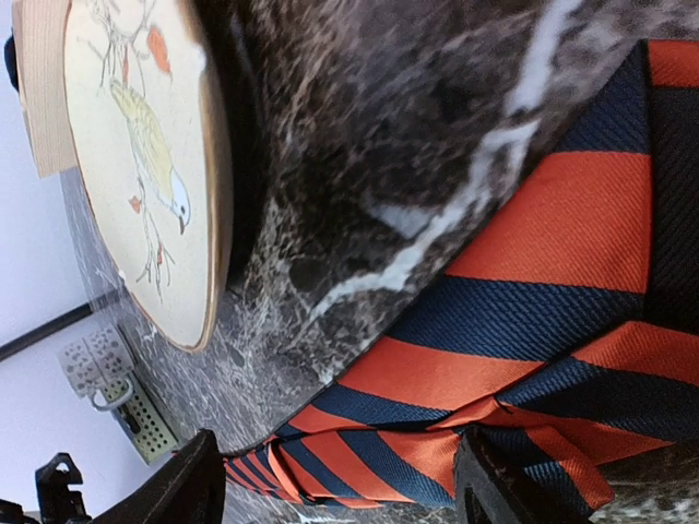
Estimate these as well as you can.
Prompt: How far to the side of the end effector does the folded fabric at <546, 218> lie? Tell me briefly.
Response: Probably 3.8cm to the right.

Prompt: The folded fabric at <546, 218> relative to the end effector axis, up/down, as seen from the wrist camera? Tell me briefly.
Response: Should be 6.8cm up.

